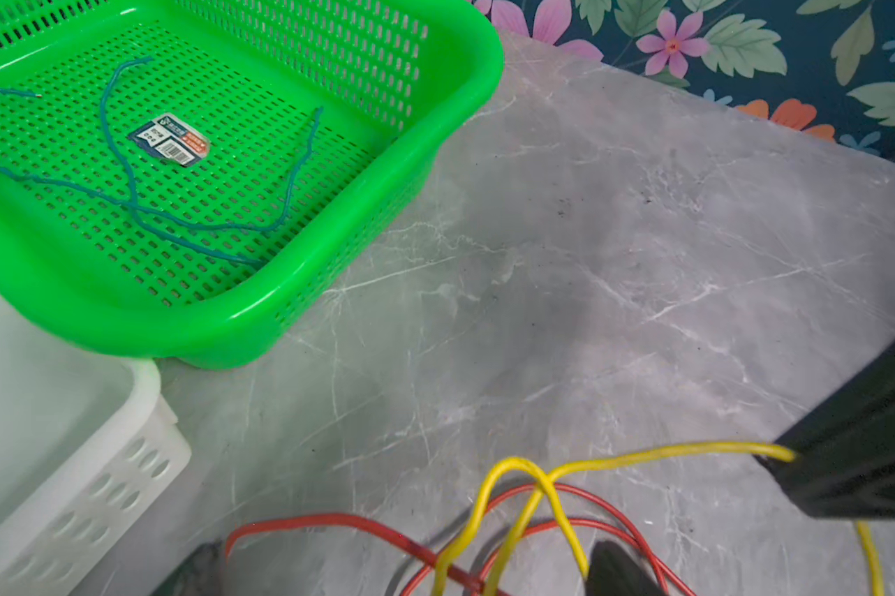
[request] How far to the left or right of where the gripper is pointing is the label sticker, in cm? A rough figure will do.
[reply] To be in line with the label sticker, the fingertips should slide 18 centimetres to the left.
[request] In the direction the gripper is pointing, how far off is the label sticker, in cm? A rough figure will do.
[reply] Counting only the direction the gripper points, the label sticker is ahead of the jaw tips by 29 centimetres.
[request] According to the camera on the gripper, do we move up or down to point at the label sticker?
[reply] In this camera frame, the fingers aim at the label sticker once they move up.
